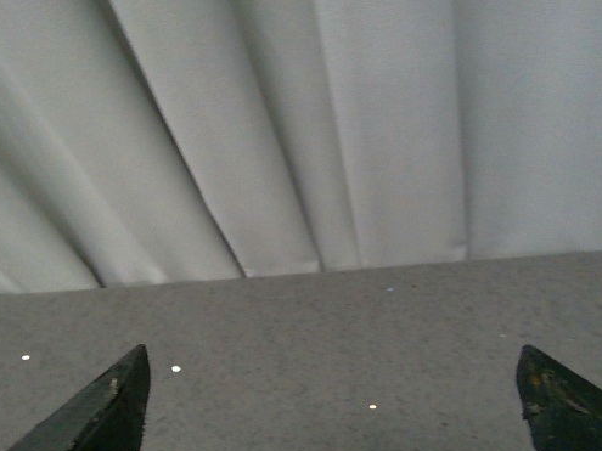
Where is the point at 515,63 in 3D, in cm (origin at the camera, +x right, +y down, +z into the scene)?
(14.9, -11.3, 34.7)

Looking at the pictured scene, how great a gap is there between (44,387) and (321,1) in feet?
1.439

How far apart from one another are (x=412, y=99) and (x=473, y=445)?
246 mm

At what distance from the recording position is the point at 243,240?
459 mm

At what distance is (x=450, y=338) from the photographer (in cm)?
40.2

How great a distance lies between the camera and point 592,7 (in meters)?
0.304

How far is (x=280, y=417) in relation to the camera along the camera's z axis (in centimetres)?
38.9

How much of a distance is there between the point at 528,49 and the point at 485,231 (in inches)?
6.76

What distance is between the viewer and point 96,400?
3.01 inches

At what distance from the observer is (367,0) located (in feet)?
0.946

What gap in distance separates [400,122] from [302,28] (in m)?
0.094

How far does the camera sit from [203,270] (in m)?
0.511

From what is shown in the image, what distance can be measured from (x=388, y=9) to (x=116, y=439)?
0.281 metres

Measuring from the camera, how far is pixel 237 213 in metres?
0.428

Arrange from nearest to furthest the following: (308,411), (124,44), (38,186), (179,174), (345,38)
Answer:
(345,38) → (124,44) → (308,411) → (179,174) → (38,186)

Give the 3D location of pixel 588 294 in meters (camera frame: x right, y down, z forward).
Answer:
(0.236, 0.057, 0.401)

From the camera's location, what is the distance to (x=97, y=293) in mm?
551

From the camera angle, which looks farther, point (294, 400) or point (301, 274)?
point (301, 274)

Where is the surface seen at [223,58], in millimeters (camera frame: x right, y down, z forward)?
(-53, -113, 333)

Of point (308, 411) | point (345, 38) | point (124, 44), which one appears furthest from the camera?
point (308, 411)

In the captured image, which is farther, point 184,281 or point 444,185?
point 184,281

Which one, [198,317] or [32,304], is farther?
[32,304]

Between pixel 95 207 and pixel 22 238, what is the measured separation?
10.7 centimetres
